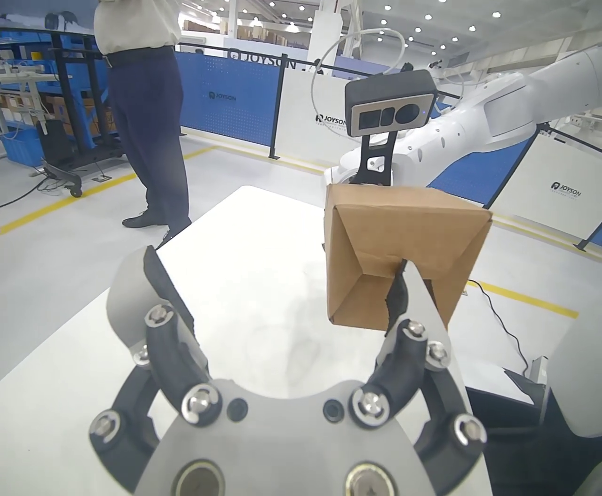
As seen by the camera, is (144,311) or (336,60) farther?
(336,60)

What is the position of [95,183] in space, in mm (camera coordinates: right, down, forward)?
(-1642, -586, 1843)

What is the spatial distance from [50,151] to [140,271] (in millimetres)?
2509

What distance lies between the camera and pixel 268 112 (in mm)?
2860

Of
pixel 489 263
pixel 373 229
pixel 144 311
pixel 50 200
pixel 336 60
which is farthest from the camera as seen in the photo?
pixel 336 60

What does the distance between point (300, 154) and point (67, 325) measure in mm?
3196

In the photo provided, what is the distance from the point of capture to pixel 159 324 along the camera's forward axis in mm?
78

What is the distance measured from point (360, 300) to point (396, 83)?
0.547ft

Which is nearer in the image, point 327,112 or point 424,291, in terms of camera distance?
point 424,291

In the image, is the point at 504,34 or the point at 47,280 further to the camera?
the point at 504,34

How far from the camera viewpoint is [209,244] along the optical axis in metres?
0.493

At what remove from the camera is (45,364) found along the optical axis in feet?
0.801

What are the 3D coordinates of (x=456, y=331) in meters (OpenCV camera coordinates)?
(0.979, 0.459, 1.261)

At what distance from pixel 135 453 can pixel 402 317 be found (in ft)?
0.320

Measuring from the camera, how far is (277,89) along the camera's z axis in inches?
105.35

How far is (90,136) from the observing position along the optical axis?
1943 mm

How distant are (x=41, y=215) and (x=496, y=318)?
3.118 m

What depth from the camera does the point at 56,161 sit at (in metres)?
1.683

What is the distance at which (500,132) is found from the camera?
0.341 metres

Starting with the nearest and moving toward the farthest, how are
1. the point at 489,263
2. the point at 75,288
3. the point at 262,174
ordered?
the point at 75,288, the point at 489,263, the point at 262,174

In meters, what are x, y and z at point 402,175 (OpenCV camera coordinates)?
(0.171, -0.114, 0.331)

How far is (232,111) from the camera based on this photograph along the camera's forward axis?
2.979 meters

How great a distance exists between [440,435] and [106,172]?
9.019 ft
